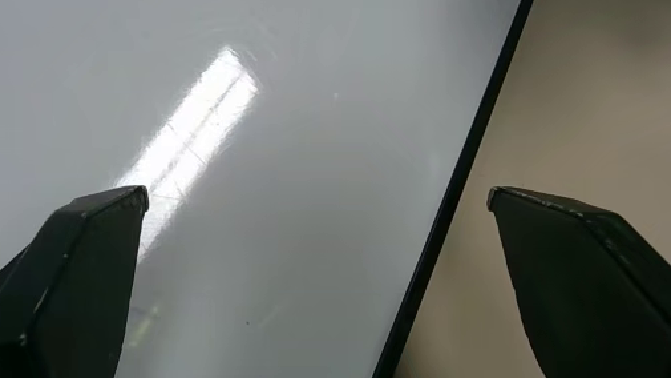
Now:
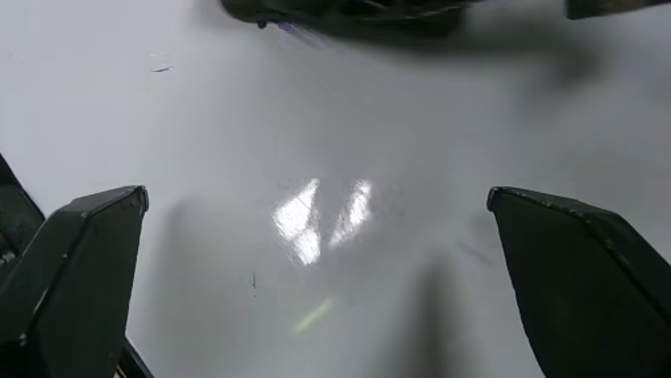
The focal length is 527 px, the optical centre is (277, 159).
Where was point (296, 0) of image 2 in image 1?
moved
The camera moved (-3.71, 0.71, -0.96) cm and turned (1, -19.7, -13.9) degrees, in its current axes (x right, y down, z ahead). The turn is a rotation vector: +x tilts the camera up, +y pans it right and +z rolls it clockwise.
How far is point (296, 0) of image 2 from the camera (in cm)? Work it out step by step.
In image 1: it moved, so can't triangulate
Depth by eye: about 13.0 cm
